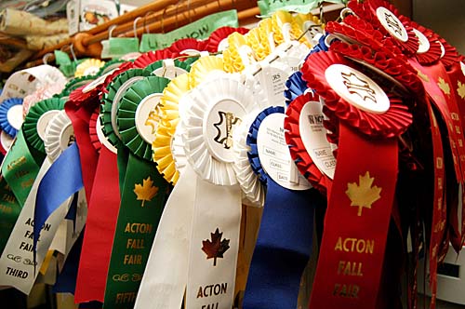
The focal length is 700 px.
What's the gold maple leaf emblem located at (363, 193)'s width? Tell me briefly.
It measures about 2.6cm.
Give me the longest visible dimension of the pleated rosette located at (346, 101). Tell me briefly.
About 9.3cm.
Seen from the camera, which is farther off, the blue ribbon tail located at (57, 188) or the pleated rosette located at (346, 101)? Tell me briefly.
It would be the blue ribbon tail.
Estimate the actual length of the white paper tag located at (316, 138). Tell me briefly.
Looks like 6.3cm.
